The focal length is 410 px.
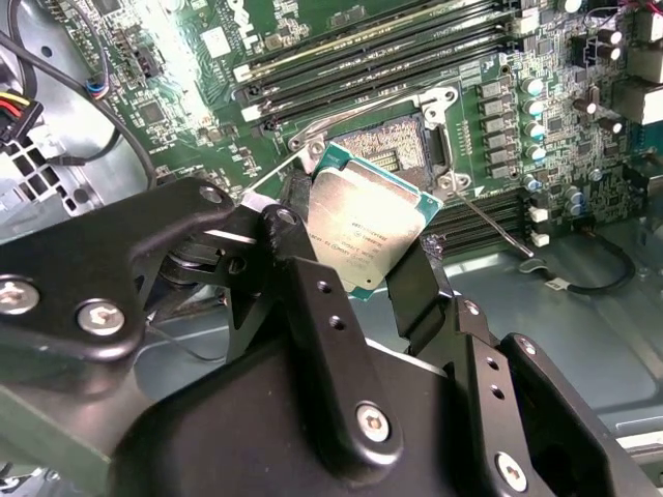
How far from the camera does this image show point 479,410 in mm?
77

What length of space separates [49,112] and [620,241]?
1.230 ft

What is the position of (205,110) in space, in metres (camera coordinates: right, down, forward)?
(-0.073, -0.080, 0.240)

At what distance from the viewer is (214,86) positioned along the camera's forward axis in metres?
0.233

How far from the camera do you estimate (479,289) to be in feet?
0.908

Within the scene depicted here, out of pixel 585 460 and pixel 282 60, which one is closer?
pixel 585 460

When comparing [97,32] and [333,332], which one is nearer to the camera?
[333,332]

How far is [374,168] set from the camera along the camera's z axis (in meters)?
0.142

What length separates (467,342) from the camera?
0.098 meters

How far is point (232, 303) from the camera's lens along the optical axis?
11.5cm

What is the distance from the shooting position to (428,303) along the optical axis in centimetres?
12.8

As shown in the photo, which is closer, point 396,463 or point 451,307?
point 396,463

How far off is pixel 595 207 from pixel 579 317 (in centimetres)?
8.6

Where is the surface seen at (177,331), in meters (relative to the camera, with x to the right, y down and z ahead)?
(-0.124, 0.070, 0.333)

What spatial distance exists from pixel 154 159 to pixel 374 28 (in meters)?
0.153

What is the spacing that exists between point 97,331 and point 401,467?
2.04 inches

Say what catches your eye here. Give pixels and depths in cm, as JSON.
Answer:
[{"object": "cpu", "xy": [364, 231], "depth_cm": 14.7}]

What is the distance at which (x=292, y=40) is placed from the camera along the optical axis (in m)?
0.219
